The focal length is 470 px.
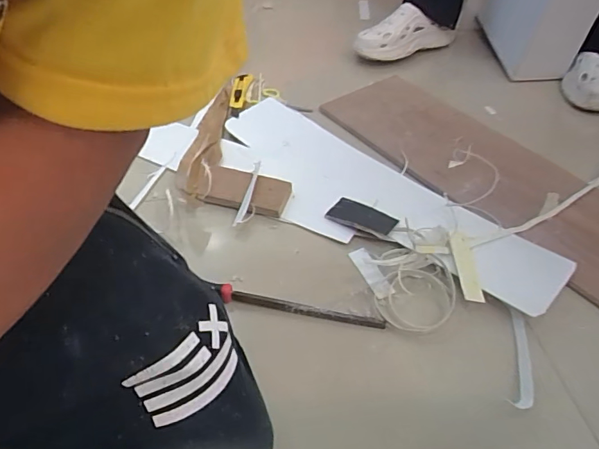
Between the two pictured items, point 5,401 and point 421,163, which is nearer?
point 5,401

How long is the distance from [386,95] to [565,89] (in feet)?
1.22

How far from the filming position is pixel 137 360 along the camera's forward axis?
0.35 m

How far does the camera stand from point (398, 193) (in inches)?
29.40

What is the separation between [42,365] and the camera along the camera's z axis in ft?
1.10

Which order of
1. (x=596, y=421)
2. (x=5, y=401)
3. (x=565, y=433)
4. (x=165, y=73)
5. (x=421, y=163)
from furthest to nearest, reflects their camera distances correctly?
(x=421, y=163) > (x=565, y=433) > (x=596, y=421) > (x=5, y=401) > (x=165, y=73)

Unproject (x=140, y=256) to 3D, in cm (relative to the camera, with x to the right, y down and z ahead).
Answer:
(-13.0, 2.6, 38.4)

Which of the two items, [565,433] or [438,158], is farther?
[438,158]

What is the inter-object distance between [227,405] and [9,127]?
277 mm

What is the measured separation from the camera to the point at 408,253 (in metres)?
0.65

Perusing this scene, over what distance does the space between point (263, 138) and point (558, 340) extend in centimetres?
55.8

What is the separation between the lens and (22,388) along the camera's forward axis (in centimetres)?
33.4

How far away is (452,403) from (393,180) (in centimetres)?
35.1

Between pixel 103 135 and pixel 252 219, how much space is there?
511 millimetres

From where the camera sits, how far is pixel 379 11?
1.43 metres

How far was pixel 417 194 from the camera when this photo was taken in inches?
28.95

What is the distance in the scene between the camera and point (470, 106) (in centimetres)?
99.1

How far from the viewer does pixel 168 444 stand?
1.209 ft

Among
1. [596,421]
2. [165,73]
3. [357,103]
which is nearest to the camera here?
[165,73]

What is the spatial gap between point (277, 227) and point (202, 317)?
1.089 ft

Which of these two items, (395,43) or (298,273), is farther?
(395,43)

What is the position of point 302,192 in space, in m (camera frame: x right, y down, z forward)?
(0.004, -0.051, 0.747)

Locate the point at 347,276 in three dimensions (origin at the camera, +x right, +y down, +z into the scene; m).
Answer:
(0.065, 0.072, 0.647)
